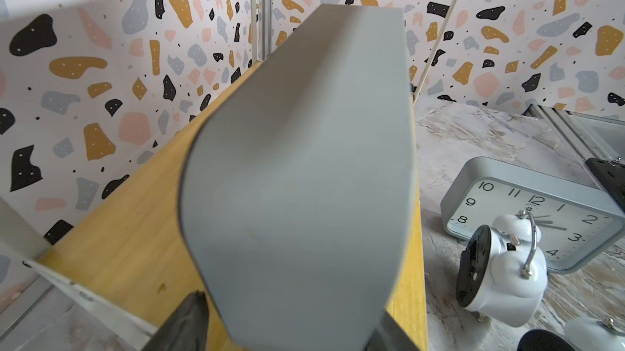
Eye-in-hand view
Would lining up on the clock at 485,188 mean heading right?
yes
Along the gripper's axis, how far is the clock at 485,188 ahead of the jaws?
about 0.186 metres
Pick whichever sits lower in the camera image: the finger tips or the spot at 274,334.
the spot at 274,334
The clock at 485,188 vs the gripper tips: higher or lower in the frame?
higher
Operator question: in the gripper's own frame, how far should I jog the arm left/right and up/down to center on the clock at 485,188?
right: 0.243 metres and down: 0.071 metres
